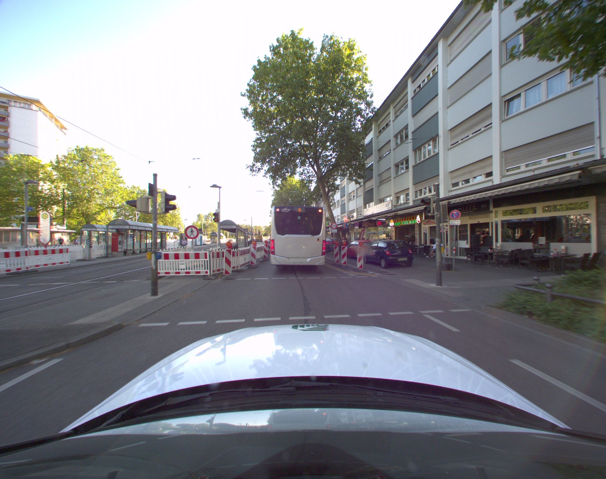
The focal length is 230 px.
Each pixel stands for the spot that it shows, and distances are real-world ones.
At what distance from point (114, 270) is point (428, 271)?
15.8m

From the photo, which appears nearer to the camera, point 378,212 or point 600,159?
point 600,159

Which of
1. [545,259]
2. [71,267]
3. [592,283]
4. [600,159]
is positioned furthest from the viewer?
[71,267]

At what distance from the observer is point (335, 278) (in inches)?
359

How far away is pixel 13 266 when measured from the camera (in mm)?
9861

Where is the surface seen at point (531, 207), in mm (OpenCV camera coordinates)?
(10415, -1427, 10541)

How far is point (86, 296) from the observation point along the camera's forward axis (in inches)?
247

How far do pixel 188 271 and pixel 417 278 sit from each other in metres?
8.95

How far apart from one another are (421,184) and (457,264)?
807 centimetres

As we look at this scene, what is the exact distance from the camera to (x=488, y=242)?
40.9 feet

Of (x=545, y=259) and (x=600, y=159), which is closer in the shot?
(x=600, y=159)

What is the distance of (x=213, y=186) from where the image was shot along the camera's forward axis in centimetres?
1321

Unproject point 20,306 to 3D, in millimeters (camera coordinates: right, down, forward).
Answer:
(-6993, 1639, 5530)

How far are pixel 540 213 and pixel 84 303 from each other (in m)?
16.8

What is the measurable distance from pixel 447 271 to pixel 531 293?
6099mm

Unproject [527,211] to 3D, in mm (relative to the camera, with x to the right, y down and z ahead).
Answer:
(10661, -1275, 10967)

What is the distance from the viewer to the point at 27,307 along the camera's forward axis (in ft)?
17.4

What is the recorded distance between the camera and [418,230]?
1885 cm

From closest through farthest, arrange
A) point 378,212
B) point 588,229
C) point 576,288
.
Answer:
point 576,288
point 588,229
point 378,212

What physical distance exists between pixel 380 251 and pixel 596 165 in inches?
312

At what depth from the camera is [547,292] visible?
409 cm

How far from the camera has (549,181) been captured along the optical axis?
7.84 metres
